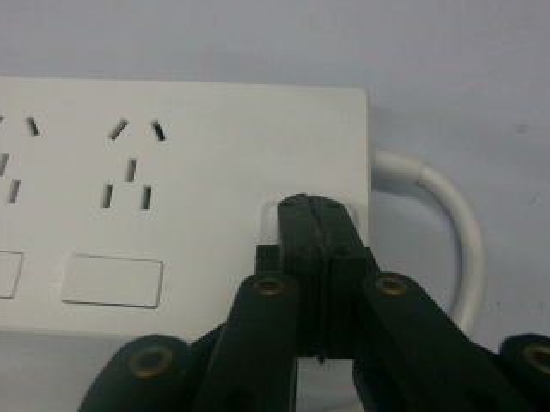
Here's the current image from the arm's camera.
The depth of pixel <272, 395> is 0.049 meters.
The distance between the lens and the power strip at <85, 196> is 0.119 meters.
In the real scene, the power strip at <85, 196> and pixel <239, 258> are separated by 0.054 meters, point to point.
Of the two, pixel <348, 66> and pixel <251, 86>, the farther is pixel <348, 66>.
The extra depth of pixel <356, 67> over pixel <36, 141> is 0.031 meters.
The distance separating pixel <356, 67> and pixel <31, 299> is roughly 0.144 meters.
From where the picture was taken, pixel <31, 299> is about 0.111 meters away.
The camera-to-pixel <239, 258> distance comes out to 0.112 meters.
